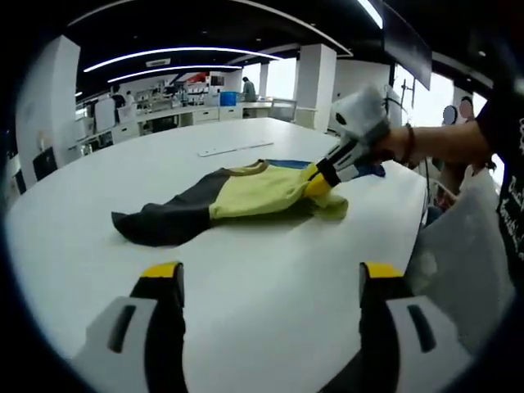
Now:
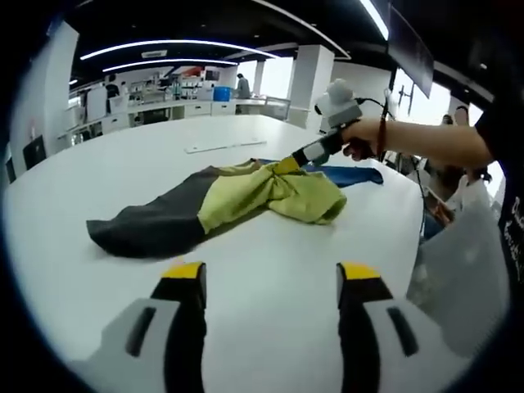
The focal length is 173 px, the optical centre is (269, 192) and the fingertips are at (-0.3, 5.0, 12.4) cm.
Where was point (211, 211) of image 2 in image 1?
[224, 208]
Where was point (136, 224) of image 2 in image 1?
[156, 217]
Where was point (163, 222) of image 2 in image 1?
[181, 216]
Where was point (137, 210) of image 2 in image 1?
[158, 207]
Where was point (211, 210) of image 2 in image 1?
[224, 206]
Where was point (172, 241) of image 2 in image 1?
[188, 234]
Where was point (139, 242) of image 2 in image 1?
[160, 233]
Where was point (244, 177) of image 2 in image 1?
[253, 176]
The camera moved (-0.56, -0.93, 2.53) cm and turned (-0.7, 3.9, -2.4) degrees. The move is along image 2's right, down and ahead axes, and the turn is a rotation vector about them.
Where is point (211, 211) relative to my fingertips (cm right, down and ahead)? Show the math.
In image 1: (224, 208)
Lens distortion: small
With the camera's turn undone = (224, 208) rotated by (0.7, -3.9, 2.4) degrees = (211, 204)
Disparity in y = 204 − 211 = -7 px, too small to triangulate
Depth by eye ≈ 22.3 cm
Right of the camera ≈ -7.8 cm
Down from the camera ≈ 2.5 cm
Offset = (right, down, depth) − fingertips = (-7.8, 2.5, 22.3) − (-0.3, 5.0, 12.4) = (-7.5, -2.5, 9.9) cm
Between the fingers? no
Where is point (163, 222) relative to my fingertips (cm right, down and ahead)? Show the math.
In image 1: (181, 216)
Lens distortion: noticeable, but triangulation still works here
With the camera's turn undone = (181, 216) rotated by (0.7, -3.9, 2.4) degrees = (165, 211)
Disparity in y = 211 − 222 = -11 px
Pixels from centre = 211 − 192 = 19 px
Depth = (focal length × move down − pixels from centre × move ahead) ÷ disparity = (173 × (-0.93) − 19 × 2.53) ÷ (-11) = (-160.89 − 48.07) ÷ (-11) = -208.96 ÷ (-11) = 19.0 cm
Right of the camera ≈ -13.6 cm
Down from the camera ≈ 3.8 cm
Offset = (right, down, depth) − fingertips = (-13.6, 3.8, 19.0) − (-0.3, 5.0, 12.4) = (-13.3, -1.2, 6.6) cm
Between the fingers? no
